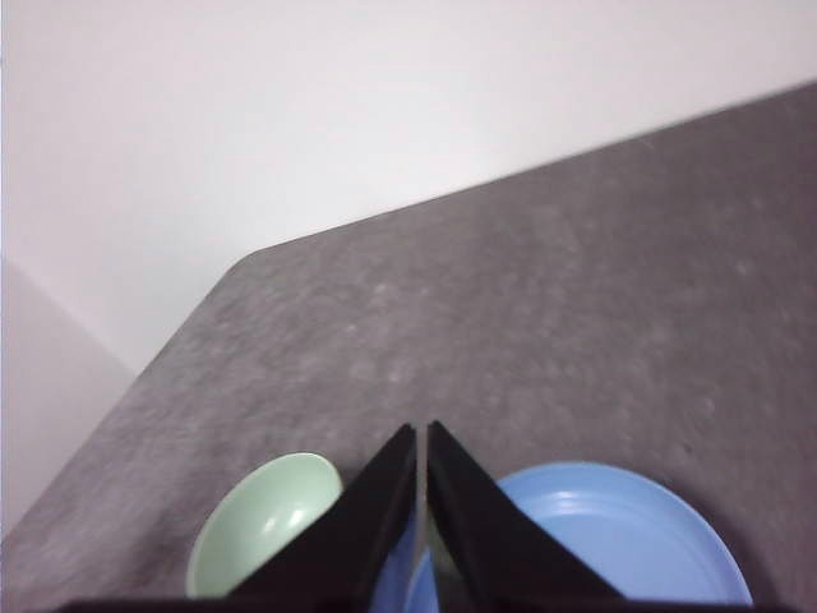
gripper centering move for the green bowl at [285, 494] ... 113 millimeters to the left, then 253 millimeters down
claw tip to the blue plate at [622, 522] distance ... 287 millimeters
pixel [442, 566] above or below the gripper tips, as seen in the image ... below
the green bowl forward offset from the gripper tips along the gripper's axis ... 291 millimeters
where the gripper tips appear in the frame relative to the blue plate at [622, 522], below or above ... above
